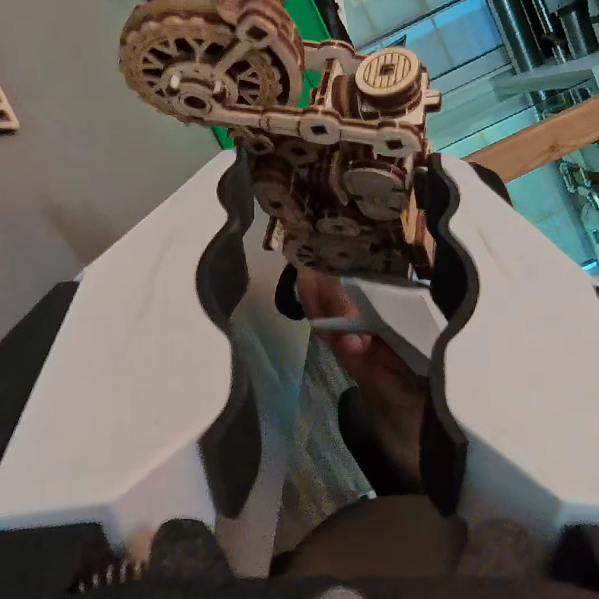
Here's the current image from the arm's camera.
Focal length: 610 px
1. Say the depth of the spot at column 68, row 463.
2.9 in
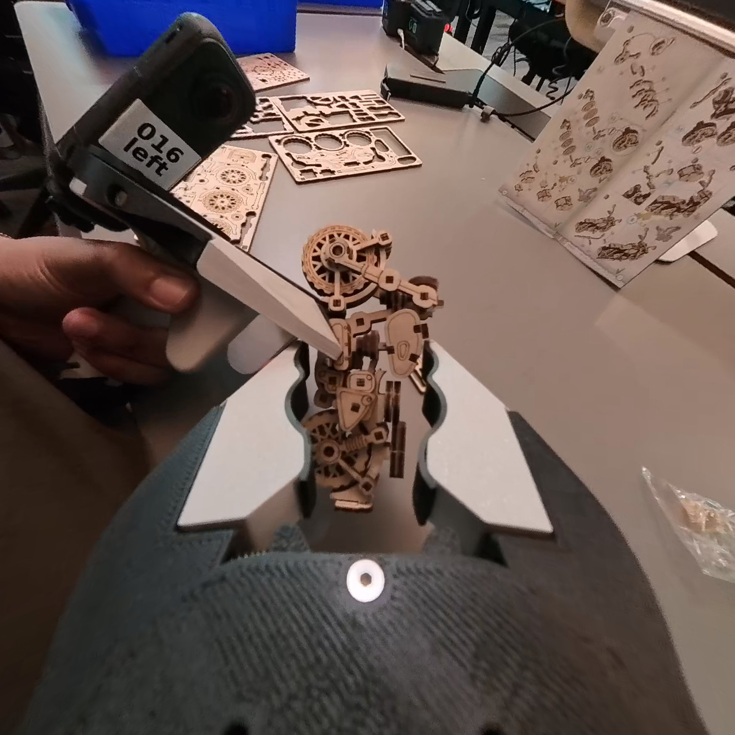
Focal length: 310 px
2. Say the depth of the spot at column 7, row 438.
5.2 in
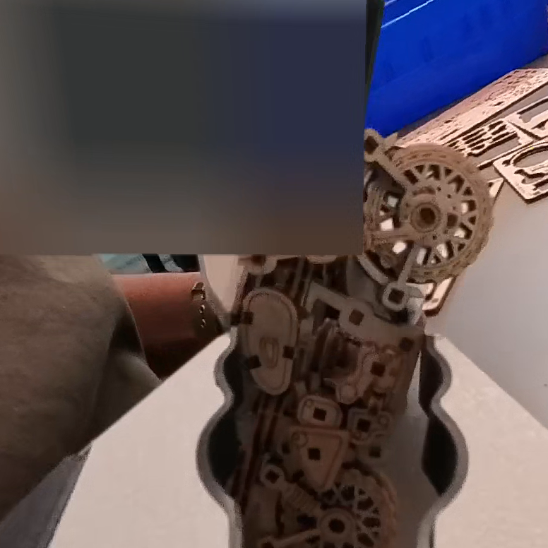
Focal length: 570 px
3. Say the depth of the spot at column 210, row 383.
4.3 in
